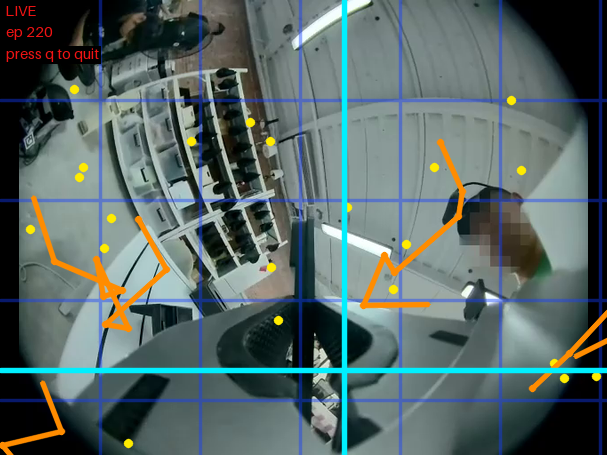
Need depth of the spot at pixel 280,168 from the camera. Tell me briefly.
Its depth is about 281 cm.
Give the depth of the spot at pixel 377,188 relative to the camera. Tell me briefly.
Maybe 177 cm.
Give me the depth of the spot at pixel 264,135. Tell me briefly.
208 cm.
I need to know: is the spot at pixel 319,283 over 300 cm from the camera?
Yes
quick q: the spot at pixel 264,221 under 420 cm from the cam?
Yes
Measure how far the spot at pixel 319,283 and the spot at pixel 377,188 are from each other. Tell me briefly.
I get 349 cm.
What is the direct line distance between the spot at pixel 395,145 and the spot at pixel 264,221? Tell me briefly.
approx 233 cm
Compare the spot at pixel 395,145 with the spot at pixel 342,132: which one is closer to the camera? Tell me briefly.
The spot at pixel 395,145, I think.
